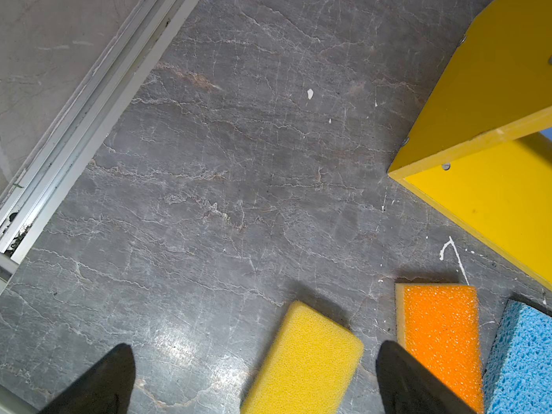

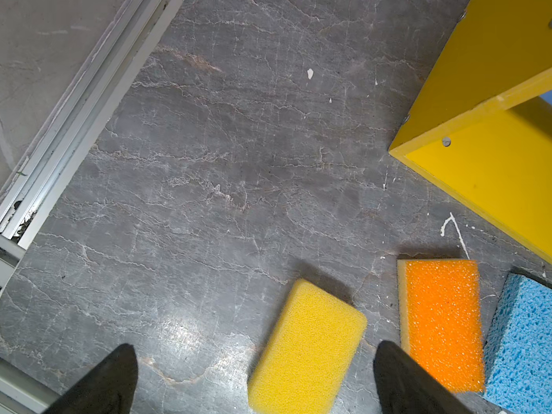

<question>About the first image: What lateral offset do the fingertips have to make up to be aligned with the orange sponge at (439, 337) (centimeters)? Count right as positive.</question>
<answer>17.0</answer>
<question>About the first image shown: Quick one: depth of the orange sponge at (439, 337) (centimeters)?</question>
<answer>24.3</answer>
